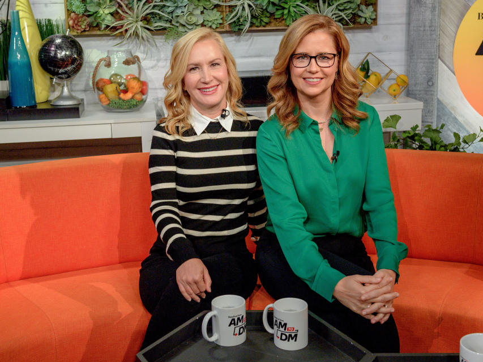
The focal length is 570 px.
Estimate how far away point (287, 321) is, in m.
1.405
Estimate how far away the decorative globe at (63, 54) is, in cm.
310.9
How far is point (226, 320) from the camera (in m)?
1.415
